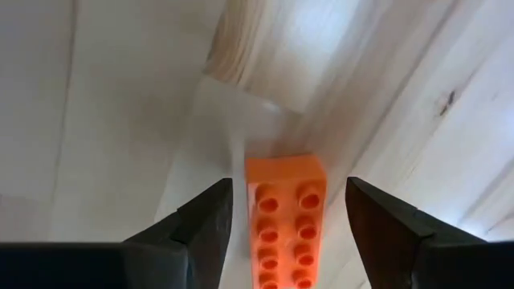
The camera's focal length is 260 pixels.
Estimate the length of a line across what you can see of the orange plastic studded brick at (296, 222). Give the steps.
Physical span ≈ 3.1 cm
Edges: (250, 225), (321, 221)
Apparent span = √((321 - 250)² + (225 - 221)²) = 71 px
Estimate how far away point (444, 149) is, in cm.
12.7
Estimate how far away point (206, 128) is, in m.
0.109
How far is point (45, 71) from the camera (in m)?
0.093
